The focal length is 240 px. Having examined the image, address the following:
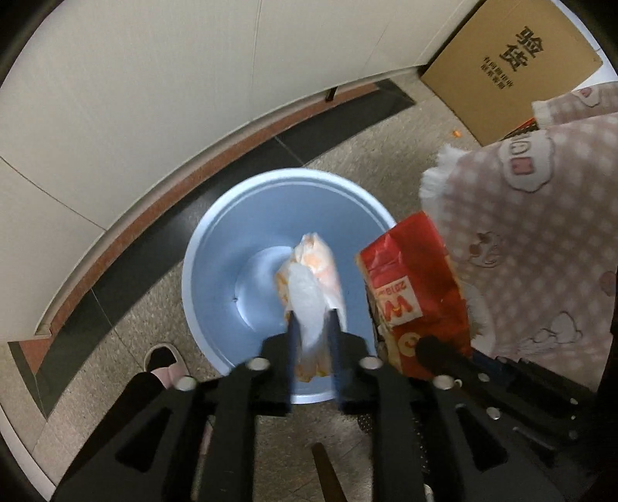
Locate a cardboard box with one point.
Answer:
[506, 69]

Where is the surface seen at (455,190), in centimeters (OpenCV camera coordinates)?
(14.9, -6.9, 20.5)

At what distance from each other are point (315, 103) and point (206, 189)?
38.7cm

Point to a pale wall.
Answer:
(155, 77)

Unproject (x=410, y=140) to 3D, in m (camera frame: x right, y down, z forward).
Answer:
(0.318, -0.376, 0.646)

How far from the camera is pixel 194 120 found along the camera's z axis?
0.319 meters

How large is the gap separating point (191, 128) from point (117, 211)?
0.207 meters

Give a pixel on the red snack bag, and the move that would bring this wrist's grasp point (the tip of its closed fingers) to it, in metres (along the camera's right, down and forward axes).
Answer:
(412, 286), offset (0.058, -0.019, -0.005)

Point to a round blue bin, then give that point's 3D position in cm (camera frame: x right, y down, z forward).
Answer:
(224,246), at (-10.8, -1.4, 28.6)

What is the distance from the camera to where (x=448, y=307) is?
11.3 cm

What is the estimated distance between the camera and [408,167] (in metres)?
0.618

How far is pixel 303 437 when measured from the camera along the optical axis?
16.66 inches

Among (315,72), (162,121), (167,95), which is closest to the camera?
(167,95)

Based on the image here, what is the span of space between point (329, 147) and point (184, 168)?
0.360 m

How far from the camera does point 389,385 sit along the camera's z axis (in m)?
0.066

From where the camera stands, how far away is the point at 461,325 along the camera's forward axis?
10.6cm

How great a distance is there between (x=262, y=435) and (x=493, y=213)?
565mm

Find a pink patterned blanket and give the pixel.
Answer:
(541, 231)

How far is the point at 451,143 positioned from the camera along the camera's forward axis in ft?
2.313

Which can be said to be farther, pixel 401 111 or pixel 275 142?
pixel 401 111

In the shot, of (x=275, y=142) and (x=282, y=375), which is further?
(x=275, y=142)

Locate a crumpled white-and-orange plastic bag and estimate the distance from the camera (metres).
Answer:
[309, 270], 0.125 metres

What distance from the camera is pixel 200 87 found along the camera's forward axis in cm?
26.3
